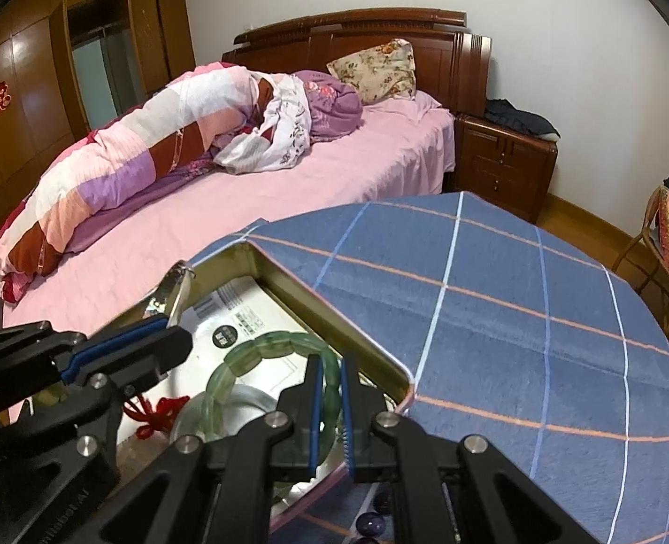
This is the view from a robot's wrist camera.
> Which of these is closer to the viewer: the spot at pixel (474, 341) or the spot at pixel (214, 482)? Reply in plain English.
The spot at pixel (214, 482) is the nearer one.
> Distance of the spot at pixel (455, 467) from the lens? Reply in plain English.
Depth: 60 mm.
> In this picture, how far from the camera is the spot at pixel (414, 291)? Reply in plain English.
Approximately 206 mm.
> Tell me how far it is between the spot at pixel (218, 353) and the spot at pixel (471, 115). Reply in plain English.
I get 1562 mm.
